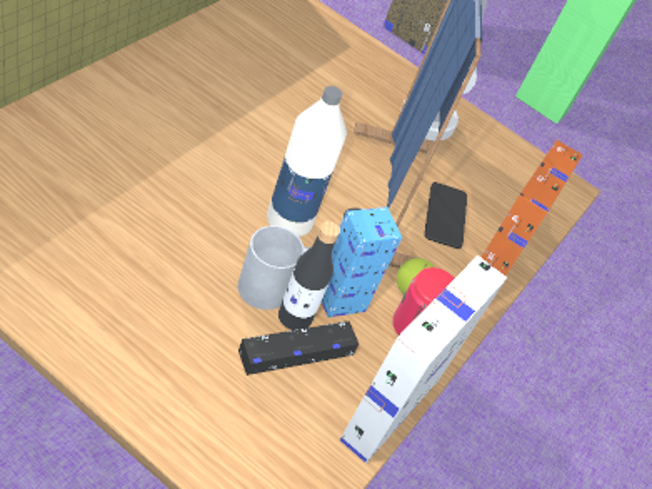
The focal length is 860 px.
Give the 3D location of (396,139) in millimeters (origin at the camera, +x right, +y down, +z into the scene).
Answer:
(138, -207, 1696)

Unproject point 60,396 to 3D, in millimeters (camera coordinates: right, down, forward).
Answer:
(-596, 341, 1958)

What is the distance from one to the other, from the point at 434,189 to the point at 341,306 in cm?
40.5

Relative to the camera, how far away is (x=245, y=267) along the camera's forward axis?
1.422 meters

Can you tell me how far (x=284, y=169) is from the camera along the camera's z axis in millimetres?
1490

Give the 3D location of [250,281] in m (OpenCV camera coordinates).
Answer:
(-0.123, 0.060, 1.421)

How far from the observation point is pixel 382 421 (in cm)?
124.3

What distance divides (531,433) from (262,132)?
3.534 feet

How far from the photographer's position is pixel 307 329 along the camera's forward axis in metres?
1.413

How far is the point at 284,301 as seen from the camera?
4.678ft

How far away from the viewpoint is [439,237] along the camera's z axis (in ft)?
5.464

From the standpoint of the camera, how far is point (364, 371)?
1433mm

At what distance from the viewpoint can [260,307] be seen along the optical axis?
57.36 inches

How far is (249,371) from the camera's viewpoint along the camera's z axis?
1.363 m
